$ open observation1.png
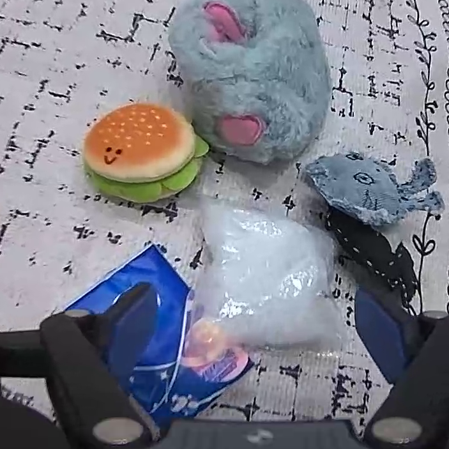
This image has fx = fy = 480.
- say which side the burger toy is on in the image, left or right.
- left
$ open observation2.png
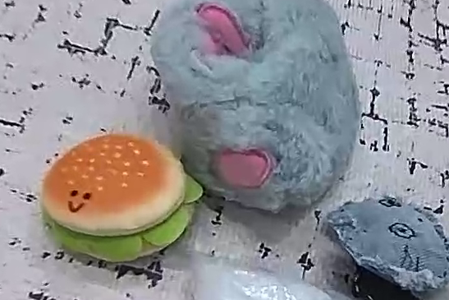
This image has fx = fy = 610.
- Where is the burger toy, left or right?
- left
